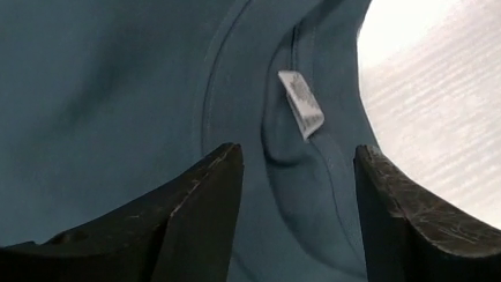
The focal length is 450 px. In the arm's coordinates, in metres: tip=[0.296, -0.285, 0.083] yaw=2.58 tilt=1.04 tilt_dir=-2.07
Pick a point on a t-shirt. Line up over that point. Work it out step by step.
T-shirt: at (131, 1)
Going straight down, the gripper lands at: (312, 157)
Gap right in the picture: about -0.066 m
Gap up in the picture: about 0.059 m
Picture right, in the arm's axes = (cos(yaw), sin(yaw)) = (cos(2.58), sin(2.58)) = (-0.846, 0.533)
Picture up, in the arm's axes = (-sin(yaw), cos(yaw)) = (-0.533, -0.846)
Move = gap right * picture right + gap up * picture up = -0.066 * (-0.846, 0.533) + 0.059 * (-0.533, -0.846) = (0.024, -0.085) m
Target = tip + move = (0.296, -0.285) + (0.024, -0.085) = (0.320, -0.370) m
Distance to move = sqrt(0.024^2 + (-0.085)^2) = 0.088 m
Lined up before the move (within 0.02 m)? 0.088 >= 0.02, so no
